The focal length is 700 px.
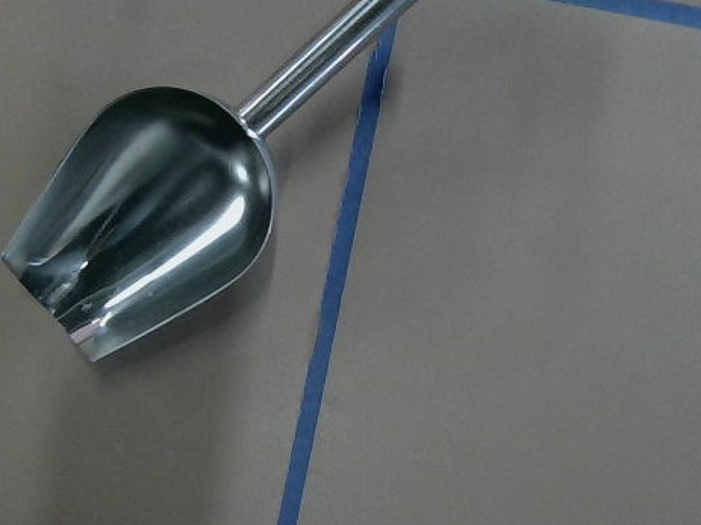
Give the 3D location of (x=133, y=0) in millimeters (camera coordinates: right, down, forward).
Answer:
(-108, -130, 339)

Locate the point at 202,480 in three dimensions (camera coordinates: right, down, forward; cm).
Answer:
(-7.7, 11.3, 36.6)

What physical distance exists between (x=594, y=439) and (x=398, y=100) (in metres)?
0.198

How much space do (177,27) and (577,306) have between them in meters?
0.244

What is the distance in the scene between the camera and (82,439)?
36.3 centimetres

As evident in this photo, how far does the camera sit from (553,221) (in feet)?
1.155

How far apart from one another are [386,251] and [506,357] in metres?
0.081

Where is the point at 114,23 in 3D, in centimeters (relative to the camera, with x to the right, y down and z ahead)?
(-11.8, -12.0, 34.1)

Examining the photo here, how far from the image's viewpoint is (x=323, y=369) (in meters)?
0.360

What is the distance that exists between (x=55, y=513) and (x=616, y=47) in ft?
1.218

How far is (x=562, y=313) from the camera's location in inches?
14.06

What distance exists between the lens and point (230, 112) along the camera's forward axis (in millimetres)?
300

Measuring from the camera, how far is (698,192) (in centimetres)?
35.1

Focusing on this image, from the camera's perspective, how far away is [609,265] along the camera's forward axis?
35.5cm

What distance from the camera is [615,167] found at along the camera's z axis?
0.349m

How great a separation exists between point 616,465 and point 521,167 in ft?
0.521

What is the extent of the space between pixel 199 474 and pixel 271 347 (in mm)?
77

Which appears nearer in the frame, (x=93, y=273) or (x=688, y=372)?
(x=93, y=273)

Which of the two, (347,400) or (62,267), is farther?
(347,400)

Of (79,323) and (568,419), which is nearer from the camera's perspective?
(79,323)

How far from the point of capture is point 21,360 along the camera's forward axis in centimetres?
35.9
